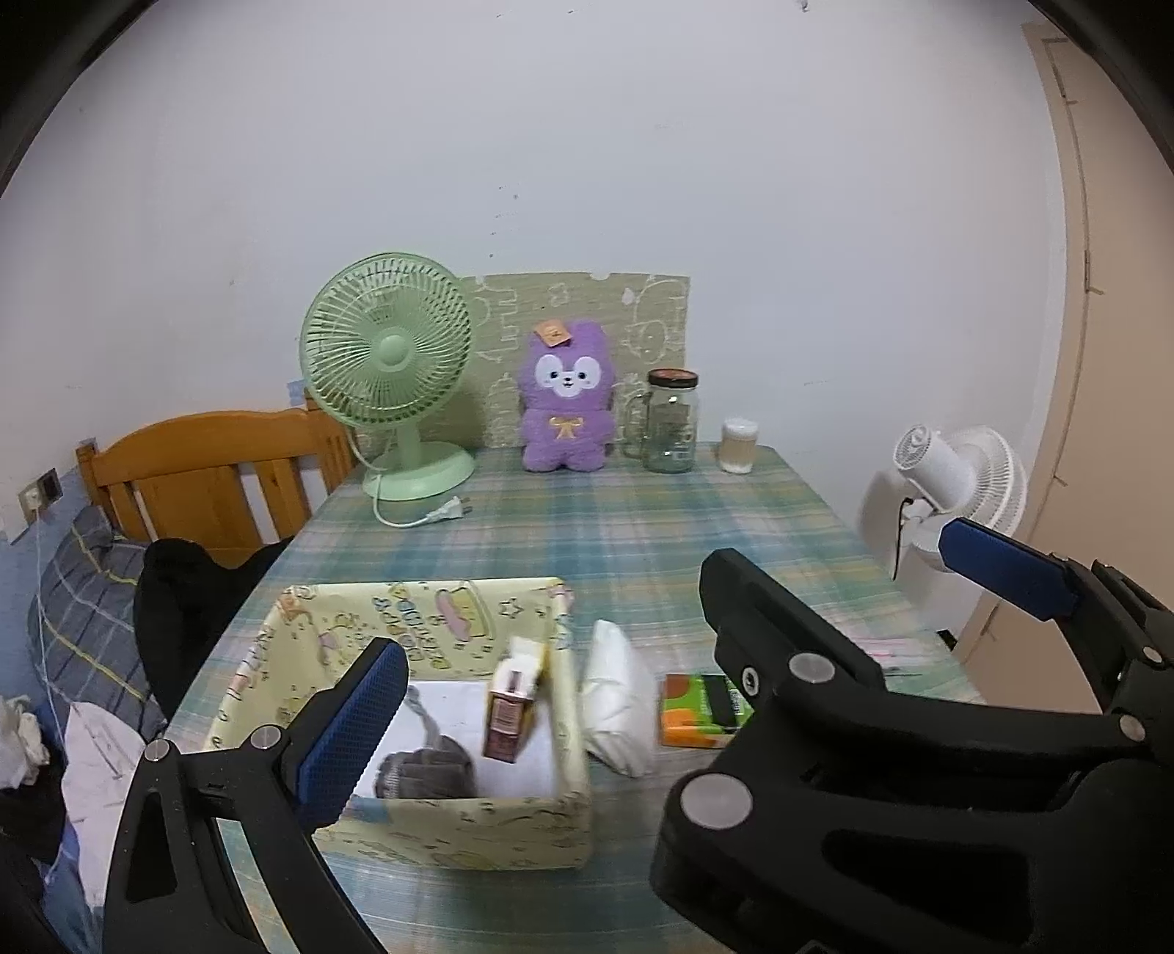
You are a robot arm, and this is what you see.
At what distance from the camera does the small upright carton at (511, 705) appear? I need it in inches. approximately 8.7 in
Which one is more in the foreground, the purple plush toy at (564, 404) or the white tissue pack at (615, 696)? the white tissue pack
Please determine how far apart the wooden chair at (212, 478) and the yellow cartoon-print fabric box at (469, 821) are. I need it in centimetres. approximately 92.1 cm
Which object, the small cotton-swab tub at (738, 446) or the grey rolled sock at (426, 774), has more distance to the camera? the small cotton-swab tub
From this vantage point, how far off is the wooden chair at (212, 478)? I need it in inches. approximately 26.7 in
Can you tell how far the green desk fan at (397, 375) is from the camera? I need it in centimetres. approximately 46.2 cm
